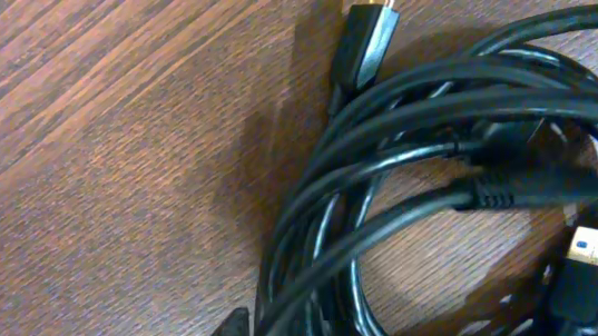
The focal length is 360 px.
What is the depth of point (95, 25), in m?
0.100
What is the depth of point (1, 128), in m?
0.103
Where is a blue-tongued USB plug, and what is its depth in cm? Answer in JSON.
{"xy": [590, 254], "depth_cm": 10.8}
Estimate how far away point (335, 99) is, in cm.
10.2
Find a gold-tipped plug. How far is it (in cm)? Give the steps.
Location: (368, 33)
Opposite edges: (337, 50), (378, 66)
Apparent size = sqrt((378 - 337)**2 + (66 - 50)**2) = 44 px
Actual size ~ 1.2 cm
Distance from the camera = focal length * actual size / apparent size = 360 * 1.2 / 44 = 9.8 cm
